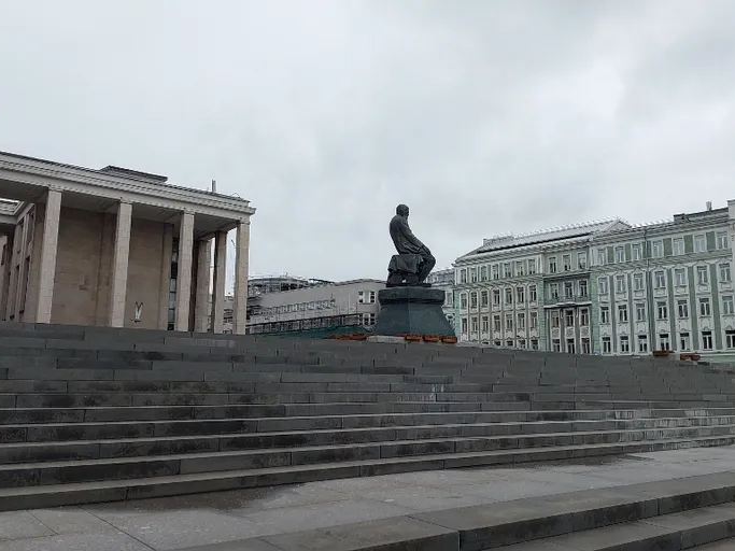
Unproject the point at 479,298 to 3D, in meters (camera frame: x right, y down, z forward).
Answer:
(11.86, 2.45, 69.17)

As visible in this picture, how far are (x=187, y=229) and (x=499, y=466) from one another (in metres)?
32.8

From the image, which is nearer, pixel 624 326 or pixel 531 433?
pixel 531 433

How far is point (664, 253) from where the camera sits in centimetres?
5528

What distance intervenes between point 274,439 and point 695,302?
171 ft

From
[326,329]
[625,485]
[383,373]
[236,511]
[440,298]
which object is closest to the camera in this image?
[236,511]

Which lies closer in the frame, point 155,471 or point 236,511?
point 236,511

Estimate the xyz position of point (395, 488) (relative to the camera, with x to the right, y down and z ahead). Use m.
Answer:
(0.32, 2.44, 7.52)

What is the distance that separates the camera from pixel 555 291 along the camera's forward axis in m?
63.3

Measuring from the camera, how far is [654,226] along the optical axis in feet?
184

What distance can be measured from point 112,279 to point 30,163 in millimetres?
7370

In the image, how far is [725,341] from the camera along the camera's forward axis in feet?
164

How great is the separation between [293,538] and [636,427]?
10222 mm

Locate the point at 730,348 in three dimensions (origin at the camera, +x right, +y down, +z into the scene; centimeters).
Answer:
(2794, 560, 4976)

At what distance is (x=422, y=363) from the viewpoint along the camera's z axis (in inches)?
605

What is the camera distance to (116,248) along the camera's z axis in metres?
36.7

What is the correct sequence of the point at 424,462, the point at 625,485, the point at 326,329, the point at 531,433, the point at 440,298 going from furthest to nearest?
the point at 326,329 → the point at 440,298 → the point at 531,433 → the point at 424,462 → the point at 625,485

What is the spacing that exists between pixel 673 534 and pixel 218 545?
156 inches

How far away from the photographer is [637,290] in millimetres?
56739

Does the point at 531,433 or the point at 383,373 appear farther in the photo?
the point at 383,373

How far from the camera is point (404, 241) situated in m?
24.6

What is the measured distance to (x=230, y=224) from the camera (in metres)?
42.8

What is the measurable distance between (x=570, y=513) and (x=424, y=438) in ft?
15.7
